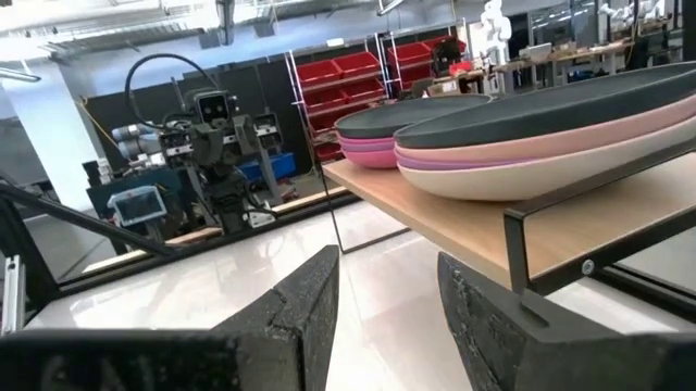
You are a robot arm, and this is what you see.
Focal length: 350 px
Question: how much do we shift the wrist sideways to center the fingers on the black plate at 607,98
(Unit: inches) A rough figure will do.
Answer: It's 4 in to the right.

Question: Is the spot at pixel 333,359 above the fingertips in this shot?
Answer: No.

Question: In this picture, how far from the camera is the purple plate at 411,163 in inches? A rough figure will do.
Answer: I'd say 9 in.

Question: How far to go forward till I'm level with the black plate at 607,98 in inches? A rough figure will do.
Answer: 3 in forward.

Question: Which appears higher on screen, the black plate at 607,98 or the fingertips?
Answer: In the 2D image, the black plate at 607,98 appears higher than the fingertips.

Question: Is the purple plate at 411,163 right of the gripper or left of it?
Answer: Hmm, right.

